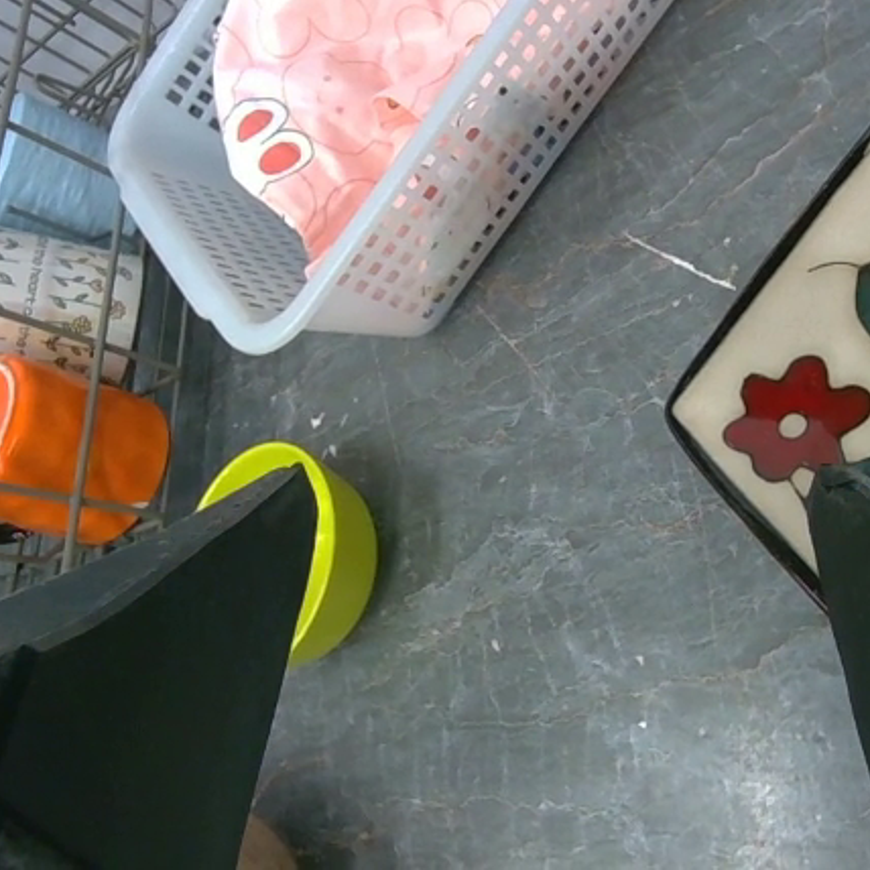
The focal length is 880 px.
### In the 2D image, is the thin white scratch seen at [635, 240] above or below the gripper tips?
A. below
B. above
B. above

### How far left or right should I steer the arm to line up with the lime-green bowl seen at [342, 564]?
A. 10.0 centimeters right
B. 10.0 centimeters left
B. 10.0 centimeters left

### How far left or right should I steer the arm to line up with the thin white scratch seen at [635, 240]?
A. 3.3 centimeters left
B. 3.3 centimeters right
B. 3.3 centimeters right

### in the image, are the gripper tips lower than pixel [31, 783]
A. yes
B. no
B. no

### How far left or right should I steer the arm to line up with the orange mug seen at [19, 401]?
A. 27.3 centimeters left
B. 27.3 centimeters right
A. 27.3 centimeters left

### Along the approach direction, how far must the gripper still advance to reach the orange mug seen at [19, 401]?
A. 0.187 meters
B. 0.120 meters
A. 0.187 meters

